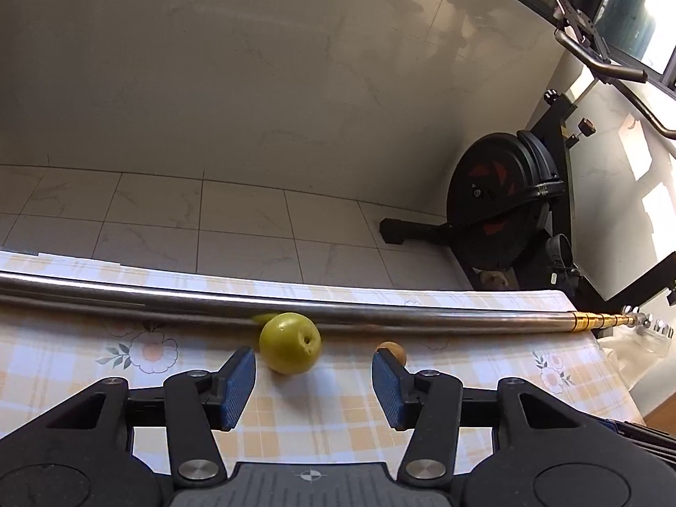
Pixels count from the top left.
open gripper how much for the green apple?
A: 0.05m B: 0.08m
A
